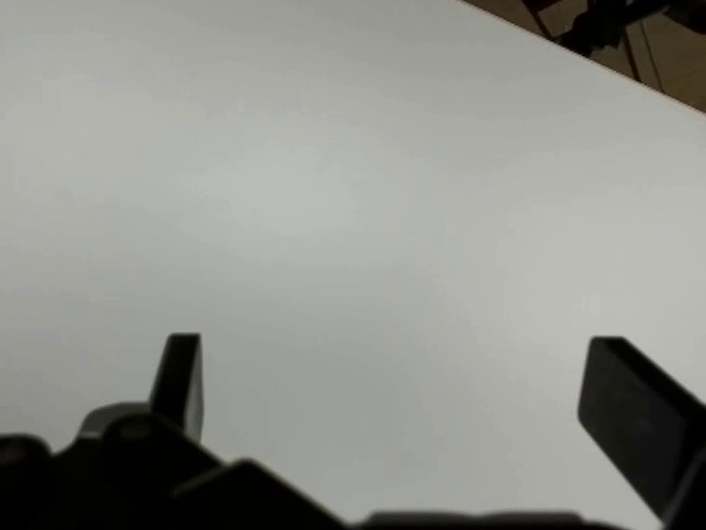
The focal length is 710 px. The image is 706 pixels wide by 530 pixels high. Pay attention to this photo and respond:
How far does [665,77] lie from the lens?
1.663 metres

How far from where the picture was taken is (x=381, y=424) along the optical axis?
0.533 metres

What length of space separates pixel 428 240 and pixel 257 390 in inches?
6.72

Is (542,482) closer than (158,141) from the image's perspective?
No

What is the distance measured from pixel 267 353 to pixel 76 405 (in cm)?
13.5

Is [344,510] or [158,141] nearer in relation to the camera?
[158,141]

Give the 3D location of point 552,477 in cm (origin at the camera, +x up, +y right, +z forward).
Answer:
(-17.0, 15.7, 59.2)

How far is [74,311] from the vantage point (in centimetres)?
44.8

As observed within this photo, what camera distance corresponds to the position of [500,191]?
0.568 metres

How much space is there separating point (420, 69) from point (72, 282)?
295 millimetres

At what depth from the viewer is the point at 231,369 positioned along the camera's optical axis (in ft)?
1.604

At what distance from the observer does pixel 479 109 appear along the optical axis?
560mm

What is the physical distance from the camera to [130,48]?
46.0cm

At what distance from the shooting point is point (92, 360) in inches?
17.84

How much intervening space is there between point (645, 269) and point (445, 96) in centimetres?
22.7

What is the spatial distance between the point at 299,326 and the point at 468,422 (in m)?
0.157

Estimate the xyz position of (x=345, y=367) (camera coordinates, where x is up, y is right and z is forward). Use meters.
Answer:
(-0.075, -0.007, 0.521)

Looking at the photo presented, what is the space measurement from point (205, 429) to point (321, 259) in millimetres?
145

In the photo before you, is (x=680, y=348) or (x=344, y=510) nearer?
(x=344, y=510)

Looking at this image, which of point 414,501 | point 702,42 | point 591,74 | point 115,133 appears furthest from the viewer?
point 702,42

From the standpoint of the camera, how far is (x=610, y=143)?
0.606 meters

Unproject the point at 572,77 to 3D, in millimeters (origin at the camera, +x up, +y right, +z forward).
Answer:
(148, 171, 591)

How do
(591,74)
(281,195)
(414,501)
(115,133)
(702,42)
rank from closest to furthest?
(115,133), (281,195), (414,501), (591,74), (702,42)
